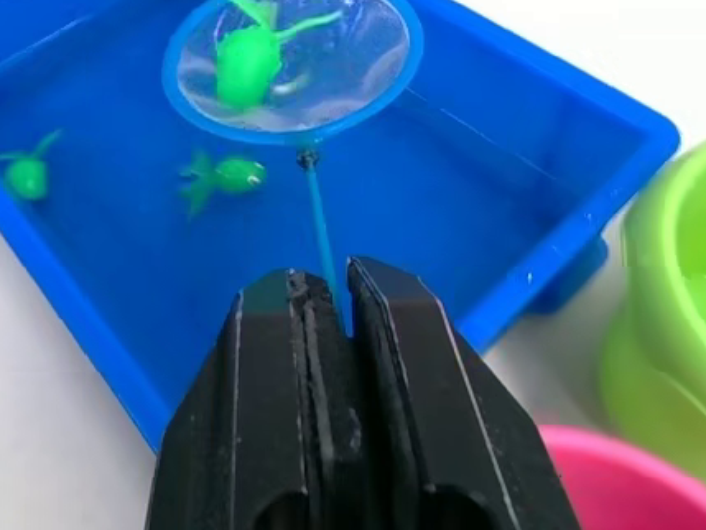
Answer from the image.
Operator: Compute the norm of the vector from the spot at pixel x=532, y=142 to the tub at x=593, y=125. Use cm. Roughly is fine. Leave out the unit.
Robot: 3
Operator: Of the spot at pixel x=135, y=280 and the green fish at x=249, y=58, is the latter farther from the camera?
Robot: no
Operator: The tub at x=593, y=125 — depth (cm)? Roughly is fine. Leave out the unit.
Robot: 24
